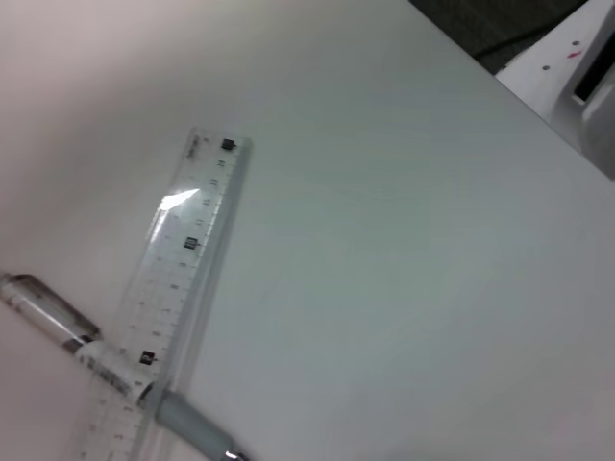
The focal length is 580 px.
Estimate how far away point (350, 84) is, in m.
0.272
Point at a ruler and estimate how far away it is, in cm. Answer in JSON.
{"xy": [167, 295], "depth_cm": 25.0}
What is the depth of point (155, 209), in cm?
26.3
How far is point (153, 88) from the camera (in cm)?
28.2
